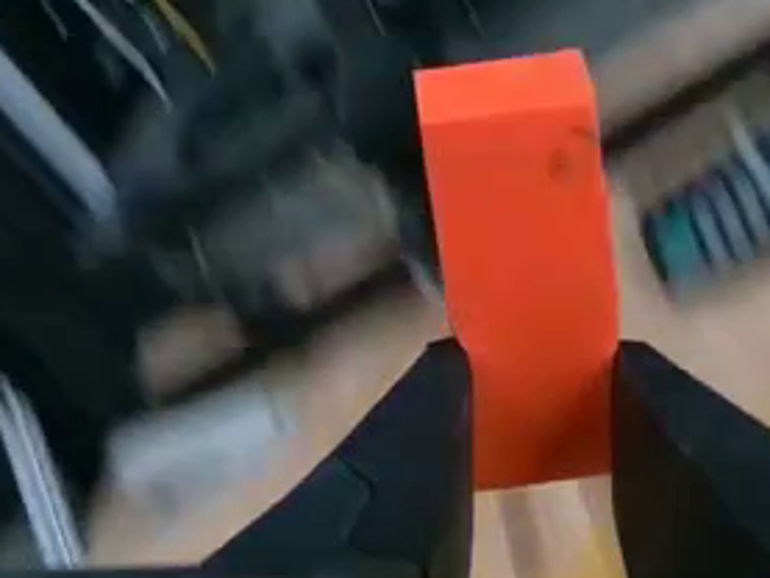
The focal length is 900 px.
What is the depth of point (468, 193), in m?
0.102
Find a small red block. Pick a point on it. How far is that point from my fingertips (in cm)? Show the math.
Where the fingertips would meet: at (549, 377), depth: about 10.9 cm
Small red block: at (512, 254), depth: about 10.3 cm
Ahead = object depth - fingertip depth = 10.3 - 10.9 = -0.6 cm
Right of the fingertips: about -0.5 cm
Down from the fingertips: about -1.5 cm
Total distance = sqrt(ahead^2 + right^2 + down^2) = sqrt((-0.6)^2 + (-0.5)^2 + (-1.5)^2) = 1.7 cm
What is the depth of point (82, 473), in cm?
71.1
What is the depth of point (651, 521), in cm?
8.2
